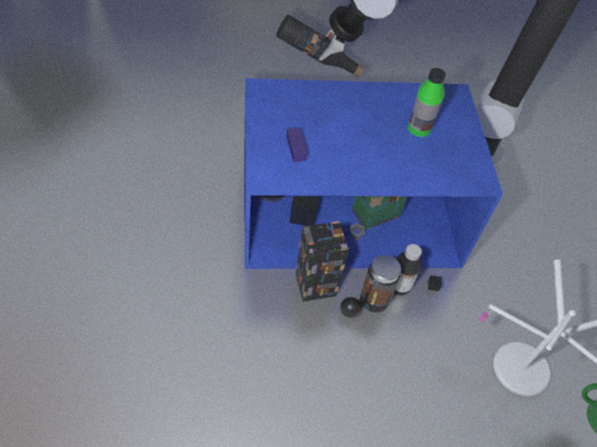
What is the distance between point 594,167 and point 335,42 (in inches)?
29.07

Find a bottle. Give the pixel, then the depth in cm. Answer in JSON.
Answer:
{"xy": [427, 103], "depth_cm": 117.3}

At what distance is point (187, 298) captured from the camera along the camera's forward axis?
127.9cm

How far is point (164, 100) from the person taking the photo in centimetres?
161.1

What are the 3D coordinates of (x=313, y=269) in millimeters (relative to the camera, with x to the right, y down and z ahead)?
(28, 88, 1197)

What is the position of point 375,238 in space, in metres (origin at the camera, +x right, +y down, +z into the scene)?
(0.172, 0.034, 1.397)

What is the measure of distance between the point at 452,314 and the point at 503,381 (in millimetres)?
167

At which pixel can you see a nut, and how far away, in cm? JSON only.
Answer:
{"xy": [357, 228], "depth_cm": 139.9}

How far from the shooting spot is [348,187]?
1.15 m

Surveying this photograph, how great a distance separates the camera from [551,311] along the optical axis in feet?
4.37

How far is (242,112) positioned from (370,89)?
0.42 metres

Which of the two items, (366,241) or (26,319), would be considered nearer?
(26,319)

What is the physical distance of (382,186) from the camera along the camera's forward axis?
3.795 ft

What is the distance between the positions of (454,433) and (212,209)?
2.268 feet

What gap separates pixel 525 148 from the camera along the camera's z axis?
63.58 inches

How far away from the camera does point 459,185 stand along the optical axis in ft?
3.85

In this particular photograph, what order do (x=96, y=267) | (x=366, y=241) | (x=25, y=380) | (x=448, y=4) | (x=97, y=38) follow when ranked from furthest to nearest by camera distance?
(x=448, y=4) → (x=97, y=38) → (x=366, y=241) → (x=96, y=267) → (x=25, y=380)

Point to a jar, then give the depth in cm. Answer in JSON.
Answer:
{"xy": [380, 283], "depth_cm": 120.3}

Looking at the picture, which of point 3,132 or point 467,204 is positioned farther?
point 3,132

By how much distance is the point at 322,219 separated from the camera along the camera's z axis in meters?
1.42
